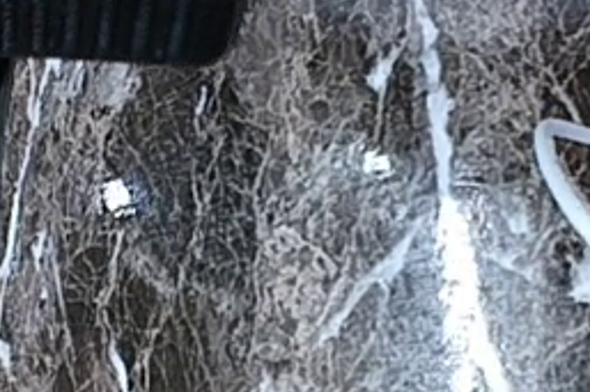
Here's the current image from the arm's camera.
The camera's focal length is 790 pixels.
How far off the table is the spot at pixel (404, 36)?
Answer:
0.0 cm.
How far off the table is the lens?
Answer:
14.6 cm.
